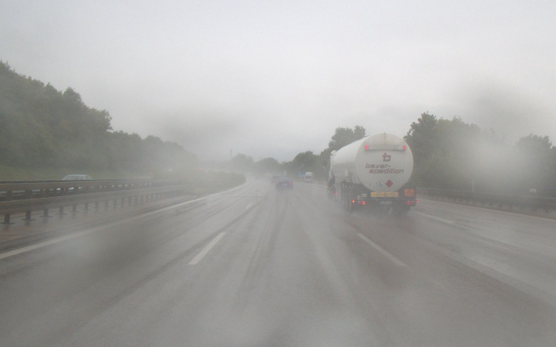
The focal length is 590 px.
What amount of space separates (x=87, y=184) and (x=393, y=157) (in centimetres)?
1457

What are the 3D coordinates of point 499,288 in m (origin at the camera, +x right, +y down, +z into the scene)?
(3.22, 1.60, 8.51)

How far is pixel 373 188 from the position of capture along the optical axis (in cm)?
2321

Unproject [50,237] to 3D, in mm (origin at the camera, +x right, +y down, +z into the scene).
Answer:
(-5925, 1590, 15696)

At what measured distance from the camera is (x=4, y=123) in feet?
264

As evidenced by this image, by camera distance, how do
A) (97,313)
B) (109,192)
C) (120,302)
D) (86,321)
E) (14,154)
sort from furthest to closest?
(14,154), (109,192), (120,302), (97,313), (86,321)

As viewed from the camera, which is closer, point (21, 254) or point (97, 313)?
point (97, 313)

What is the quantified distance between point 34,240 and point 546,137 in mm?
63476

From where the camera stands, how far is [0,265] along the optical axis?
35.8 ft

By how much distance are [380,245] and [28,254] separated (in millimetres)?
14050

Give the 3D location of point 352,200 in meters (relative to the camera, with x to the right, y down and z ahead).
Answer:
(2.92, 1.02, 23.20)

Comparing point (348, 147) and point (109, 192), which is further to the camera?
point (109, 192)

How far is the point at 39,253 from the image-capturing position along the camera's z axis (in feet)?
41.8

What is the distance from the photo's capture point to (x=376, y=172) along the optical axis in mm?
23082

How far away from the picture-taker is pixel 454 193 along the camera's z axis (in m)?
22.7

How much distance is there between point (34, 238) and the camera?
592 inches

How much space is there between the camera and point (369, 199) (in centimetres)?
2312

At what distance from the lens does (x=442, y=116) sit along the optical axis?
74.6 feet

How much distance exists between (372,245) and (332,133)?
175 inches

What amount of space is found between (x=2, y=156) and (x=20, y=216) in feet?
217

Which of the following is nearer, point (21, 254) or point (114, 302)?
point (114, 302)

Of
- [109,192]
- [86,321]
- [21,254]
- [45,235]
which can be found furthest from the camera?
[109,192]

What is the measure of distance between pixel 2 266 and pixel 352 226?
14.6 metres
